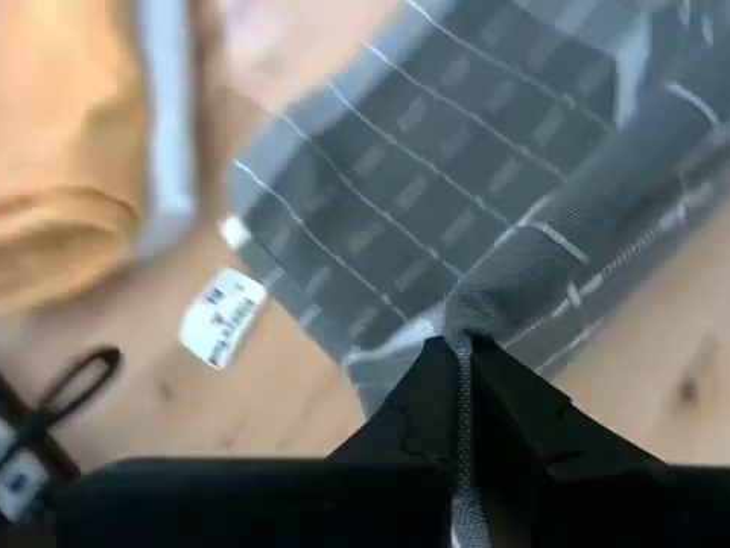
Depth reading at point (513, 163)?
Options: 35.2cm | 16.7cm | 24.3cm
24.3cm
How far from the camera would you say point (534, 127) is?
Options: 10.4cm | 6.8cm | 16.0cm | 24.5cm
24.5cm
Distance of point (209, 159) from camera < 70cm?
Options: No | Yes
Yes
Report the depth value at point (387, 218).
Options: 47.5cm | 89.5cm | 25.2cm | 168.8cm
25.2cm
Would you say point (707, 490) sits under 1.3cm away from the camera?
Options: Yes | No
No
Judging from the image, how far is point (387, 218) from point (513, 163)?
Options: 3.7cm | 6.9cm | 2.0cm
6.9cm
I want to know how far point (133, 318) is from the camera.
Options: 17.1cm | 5.8cm | 10.0cm | 29.2cm
29.2cm
